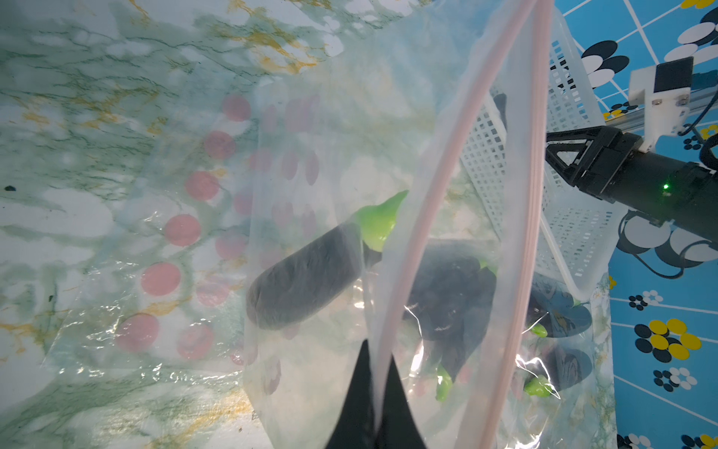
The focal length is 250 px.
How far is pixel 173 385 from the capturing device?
0.702ft

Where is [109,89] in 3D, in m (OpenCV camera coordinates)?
(-0.224, -0.097, 0.214)

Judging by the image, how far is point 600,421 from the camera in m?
0.526

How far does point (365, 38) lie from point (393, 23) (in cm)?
6.0

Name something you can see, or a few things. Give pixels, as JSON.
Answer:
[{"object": "eggplant", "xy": [306, 283]}, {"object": "pink zipper tracks", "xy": [439, 186]}, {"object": "zip-top bag", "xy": [331, 186]}]

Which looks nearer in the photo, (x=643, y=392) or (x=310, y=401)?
(x=310, y=401)

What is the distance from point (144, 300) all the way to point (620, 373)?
3.089 feet

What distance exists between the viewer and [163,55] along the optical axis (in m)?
0.234

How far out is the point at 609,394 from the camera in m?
0.557

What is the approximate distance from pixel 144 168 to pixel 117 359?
0.148 meters

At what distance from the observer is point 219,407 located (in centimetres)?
22.7

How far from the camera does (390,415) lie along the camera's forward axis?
63 millimetres

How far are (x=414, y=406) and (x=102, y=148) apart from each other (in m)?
0.392

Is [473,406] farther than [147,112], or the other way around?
[147,112]

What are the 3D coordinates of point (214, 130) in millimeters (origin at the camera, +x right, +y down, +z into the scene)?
(-155, -75, 248)

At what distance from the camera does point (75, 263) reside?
0.639 ft

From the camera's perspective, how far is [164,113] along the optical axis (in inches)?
9.08
